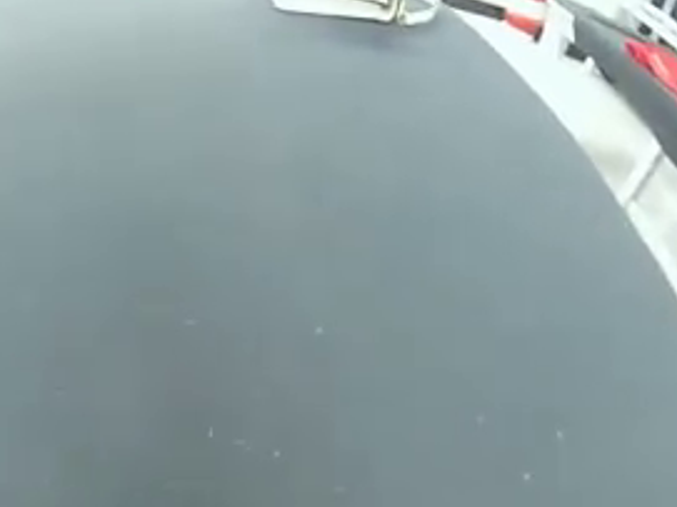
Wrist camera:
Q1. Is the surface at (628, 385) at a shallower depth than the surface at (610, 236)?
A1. yes

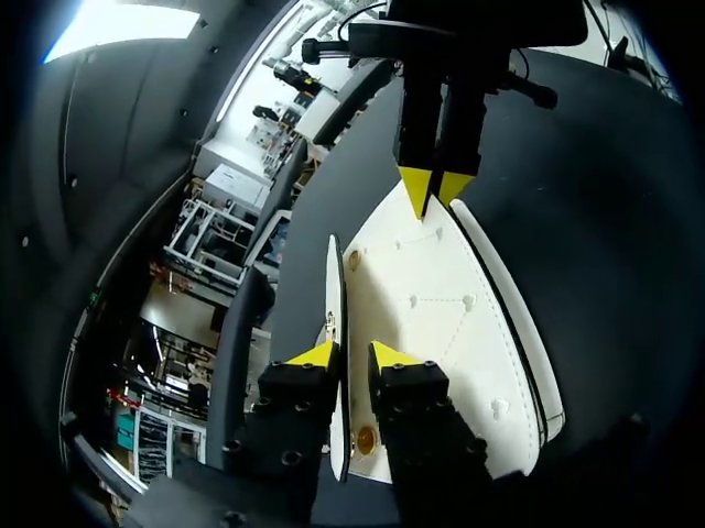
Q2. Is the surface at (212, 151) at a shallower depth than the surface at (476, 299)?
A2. no

